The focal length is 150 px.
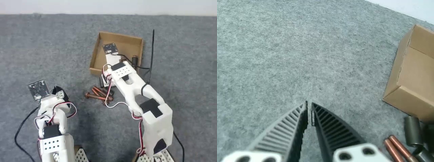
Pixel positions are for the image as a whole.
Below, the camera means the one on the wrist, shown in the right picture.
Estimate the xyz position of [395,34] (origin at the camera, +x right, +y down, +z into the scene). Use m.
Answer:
(0.169, -0.108, 0.357)

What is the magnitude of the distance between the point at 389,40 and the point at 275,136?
1.092 ft

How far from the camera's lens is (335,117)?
0.111m

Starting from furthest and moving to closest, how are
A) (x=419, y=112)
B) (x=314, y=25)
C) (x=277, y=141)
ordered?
(x=314, y=25) → (x=419, y=112) → (x=277, y=141)

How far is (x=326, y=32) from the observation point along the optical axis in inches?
12.47

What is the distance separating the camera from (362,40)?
0.326 meters

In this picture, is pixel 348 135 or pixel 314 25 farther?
pixel 314 25

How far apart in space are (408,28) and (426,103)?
0.241m

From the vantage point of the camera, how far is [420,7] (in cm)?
40.5

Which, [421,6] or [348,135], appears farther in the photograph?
[421,6]

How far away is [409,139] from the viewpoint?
219 mm

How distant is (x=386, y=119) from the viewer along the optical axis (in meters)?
0.251

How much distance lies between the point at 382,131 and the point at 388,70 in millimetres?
120

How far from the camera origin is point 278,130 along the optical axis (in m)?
0.097

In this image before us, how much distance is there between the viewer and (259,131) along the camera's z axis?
20.7 cm

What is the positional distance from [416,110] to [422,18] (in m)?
0.322

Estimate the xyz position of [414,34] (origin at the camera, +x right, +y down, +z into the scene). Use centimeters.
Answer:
(18.8, -9.5, 31.5)
